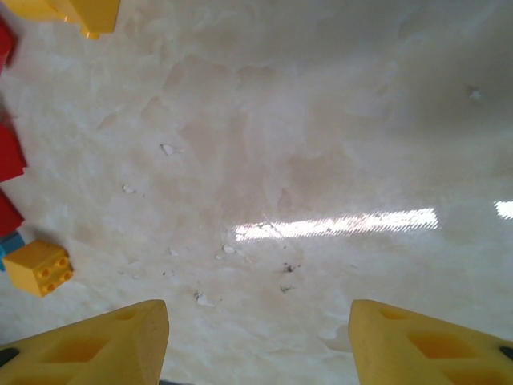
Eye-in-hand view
Would a rightward motion of the gripper carry it toward the light blue lego @ (11, 242)? Answer yes or no. -> no
which is closer to the gripper's fingertips, the square yellow brick @ (38, 268) or the red lego @ (11, 220)? give the object's name. -> square yellow brick
